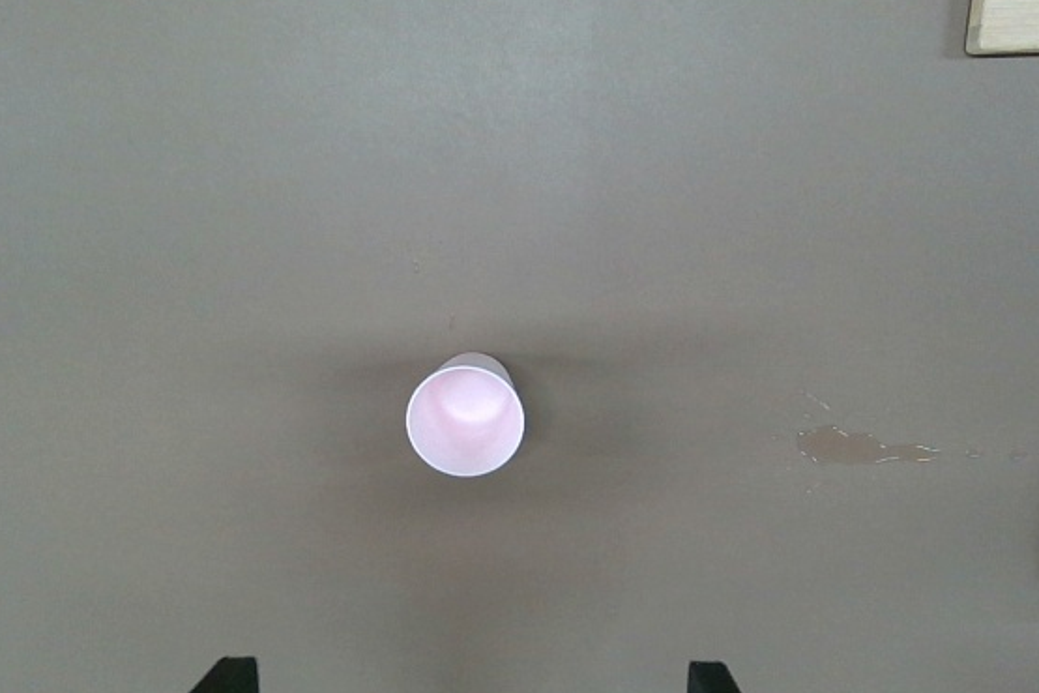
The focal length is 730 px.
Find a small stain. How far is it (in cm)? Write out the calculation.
Position in the image: (826, 442)
Edges: (798, 444), (921, 444)
Apparent size = 921 − 798 = 123 px
Physical size ≈ 9.8 cm
Depth = focal length × physical size / apparent size = 730 × 9.8 / 123 = 58.2 cm
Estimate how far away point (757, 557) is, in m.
0.594
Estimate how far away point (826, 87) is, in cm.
48.7
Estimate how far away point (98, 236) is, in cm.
51.5
